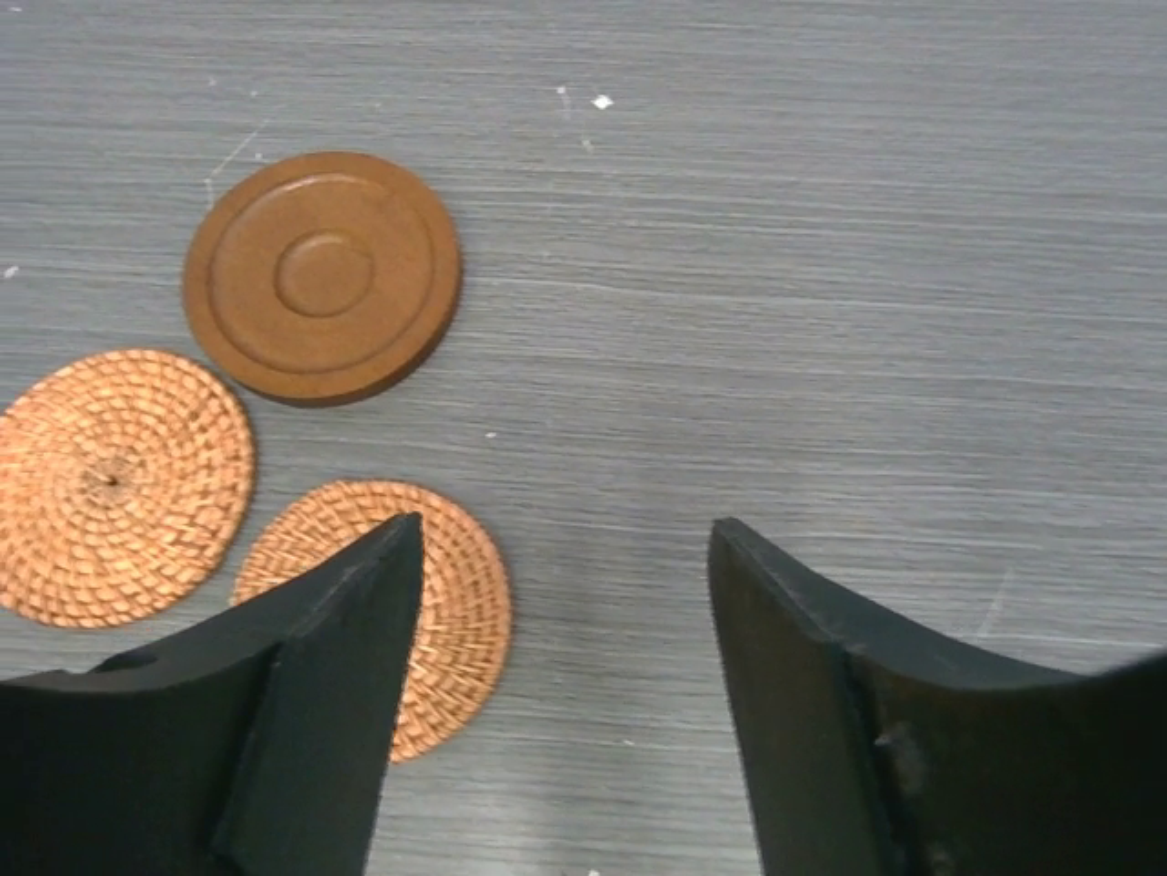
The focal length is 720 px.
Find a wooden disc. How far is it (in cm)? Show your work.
Position in the image: (321, 278)
Edges: (185, 278), (458, 278)
Apparent size = 458 - 185 = 273 px
Actual size ≈ 10.8 cm
Distance = focal length × actual size / apparent size = 720 × 10.8 / 273 = 28.5 cm
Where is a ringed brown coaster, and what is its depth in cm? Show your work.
Position in the image: (128, 455)
Edges: (127, 351), (127, 621)
Apparent size = 621 - 351 = 270 px
Actual size ≈ 10.4 cm
Distance = focal length × actual size / apparent size = 720 × 10.4 / 270 = 27.7 cm
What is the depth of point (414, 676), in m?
0.241
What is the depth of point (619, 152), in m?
0.310
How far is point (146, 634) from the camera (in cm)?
25.1
